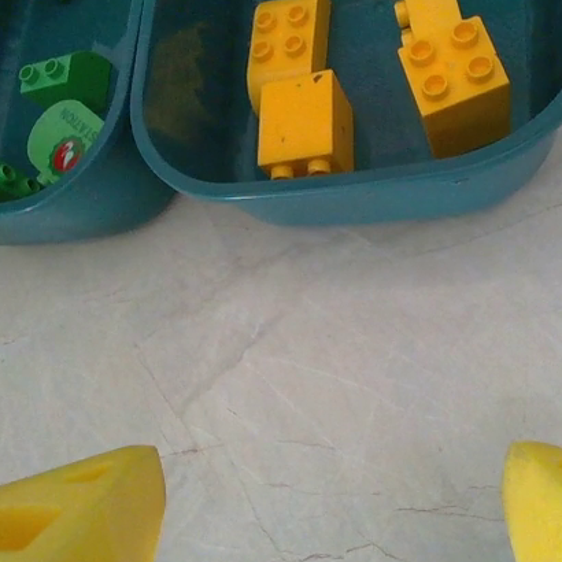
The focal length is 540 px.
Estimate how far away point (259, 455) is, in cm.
21.9
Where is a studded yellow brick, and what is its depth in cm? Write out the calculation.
Pixel: (455, 71)
Edges: (416, 103), (504, 72)
Size in pixels = sqrt((504 - 416)^2 + (103 - 72)^2) = 93 px
True size: about 3.2 cm
Depth = focal length * true size / size in pixels = 540 * 3.2 / 93 = 18.6 cm
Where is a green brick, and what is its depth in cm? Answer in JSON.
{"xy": [77, 76], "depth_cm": 27.8}
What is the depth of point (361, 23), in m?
0.258
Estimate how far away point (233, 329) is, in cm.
23.8
